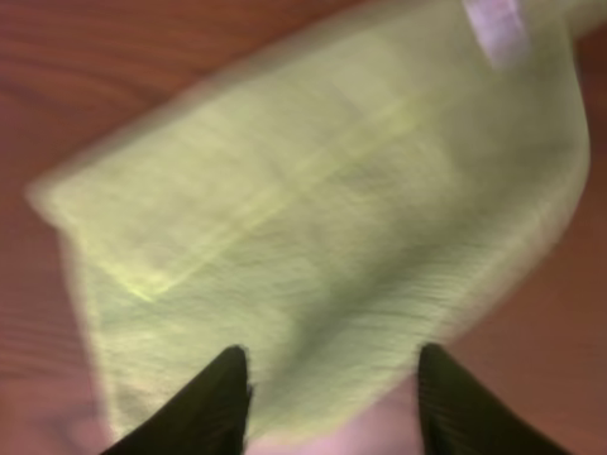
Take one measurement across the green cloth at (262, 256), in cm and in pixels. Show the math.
Physical size: about 32.7 cm
Edge pixels: (90, 341), (580, 102)
Size in pixels = sqrt((580 - 90)^2 + (341 - 102)^2) = 545 px
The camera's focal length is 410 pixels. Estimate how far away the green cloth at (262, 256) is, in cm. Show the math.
Depth = focal length * physical size / size in pixels = 410 * 32.7 / 545 = 24.6 cm
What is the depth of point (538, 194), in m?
0.222
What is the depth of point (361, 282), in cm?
24.0
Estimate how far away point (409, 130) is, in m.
0.228
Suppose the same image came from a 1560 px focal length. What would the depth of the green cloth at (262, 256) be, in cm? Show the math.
Depth = focal length * physical size / size in pixels = 1560 * 32.7 / 545 = 93.6 cm
